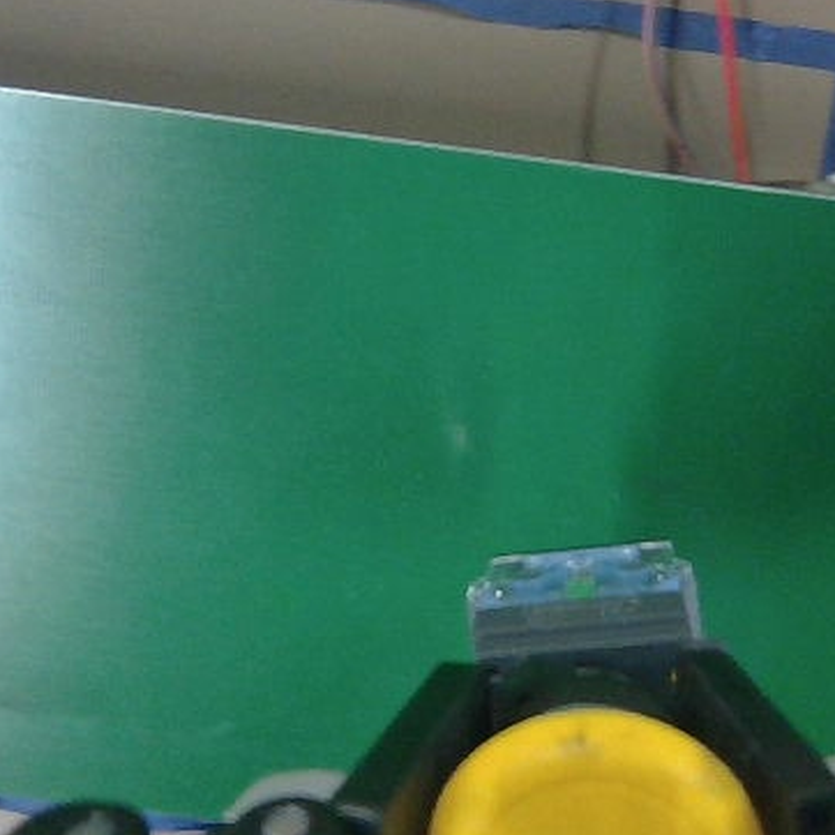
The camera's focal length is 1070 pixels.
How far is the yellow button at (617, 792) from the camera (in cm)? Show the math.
Actual size ≈ 3.3 cm
Edges: (444, 792), (743, 792)
Size in pixels = 743 - 444 = 299 px
Depth = focal length × actual size / size in pixels = 1070 × 3.3 / 299 = 11.8 cm
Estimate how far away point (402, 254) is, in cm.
21.9
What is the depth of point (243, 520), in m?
0.226
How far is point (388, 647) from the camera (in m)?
0.229
